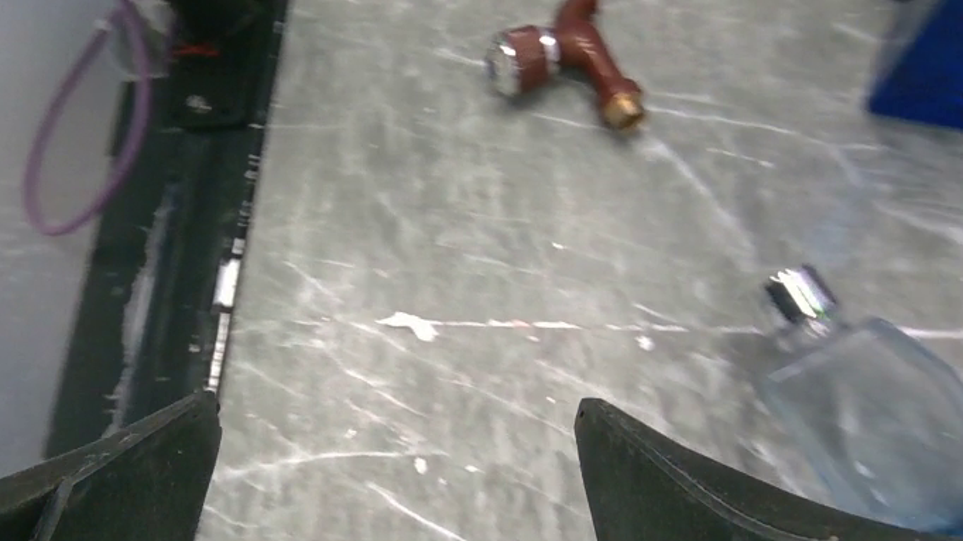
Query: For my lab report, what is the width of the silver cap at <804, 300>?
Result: 23 mm
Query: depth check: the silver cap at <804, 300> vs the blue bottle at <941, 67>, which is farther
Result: The blue bottle
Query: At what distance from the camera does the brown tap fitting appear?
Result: 370 mm
